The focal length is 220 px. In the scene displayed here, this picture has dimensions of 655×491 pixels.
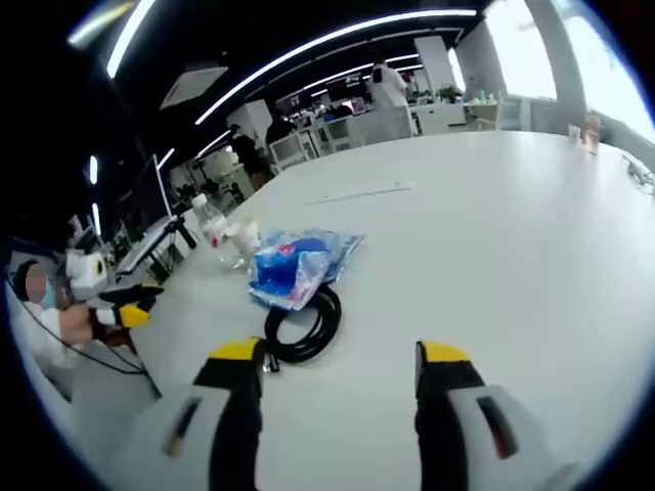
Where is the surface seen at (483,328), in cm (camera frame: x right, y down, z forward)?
(14.8, 8.1, 16.9)

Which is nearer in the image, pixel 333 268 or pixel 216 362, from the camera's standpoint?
pixel 216 362

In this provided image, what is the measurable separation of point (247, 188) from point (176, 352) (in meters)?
4.401

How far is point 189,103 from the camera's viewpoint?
2871 millimetres

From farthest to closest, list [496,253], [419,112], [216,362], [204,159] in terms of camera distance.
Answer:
[204,159] → [419,112] → [496,253] → [216,362]

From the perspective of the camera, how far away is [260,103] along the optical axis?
4.644 meters

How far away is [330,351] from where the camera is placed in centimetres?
21.9

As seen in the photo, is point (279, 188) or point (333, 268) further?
point (279, 188)

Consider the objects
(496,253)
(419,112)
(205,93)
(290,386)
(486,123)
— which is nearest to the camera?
(290,386)

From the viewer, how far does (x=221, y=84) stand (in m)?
2.880

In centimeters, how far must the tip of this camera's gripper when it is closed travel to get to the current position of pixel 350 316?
12.4

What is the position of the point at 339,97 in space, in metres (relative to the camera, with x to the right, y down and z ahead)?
(0.034, -2.336, 2.714)

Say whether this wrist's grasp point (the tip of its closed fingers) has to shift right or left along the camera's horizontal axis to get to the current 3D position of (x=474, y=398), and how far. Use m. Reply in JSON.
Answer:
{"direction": "right", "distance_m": 0.036}

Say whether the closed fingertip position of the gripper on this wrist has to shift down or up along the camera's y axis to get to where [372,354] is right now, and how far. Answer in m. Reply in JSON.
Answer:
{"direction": "down", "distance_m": 0.053}

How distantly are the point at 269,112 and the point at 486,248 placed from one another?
640.5cm

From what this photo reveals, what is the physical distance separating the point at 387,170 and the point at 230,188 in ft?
15.354

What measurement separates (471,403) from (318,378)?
18.1 cm

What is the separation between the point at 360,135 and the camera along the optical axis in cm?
127.8

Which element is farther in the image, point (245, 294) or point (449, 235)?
point (245, 294)

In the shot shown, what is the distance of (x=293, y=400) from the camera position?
180 mm

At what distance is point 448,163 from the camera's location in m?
0.514

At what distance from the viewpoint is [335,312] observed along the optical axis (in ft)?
0.819

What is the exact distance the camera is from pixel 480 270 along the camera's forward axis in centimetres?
22.5

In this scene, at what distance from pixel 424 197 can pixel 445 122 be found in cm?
287.7

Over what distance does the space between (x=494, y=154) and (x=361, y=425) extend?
0.717 metres

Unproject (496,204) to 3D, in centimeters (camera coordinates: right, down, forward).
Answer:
(29.2, -8.2, 30.7)

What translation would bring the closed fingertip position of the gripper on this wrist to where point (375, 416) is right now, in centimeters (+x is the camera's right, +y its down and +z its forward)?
(2.2, 9.3, 1.7)
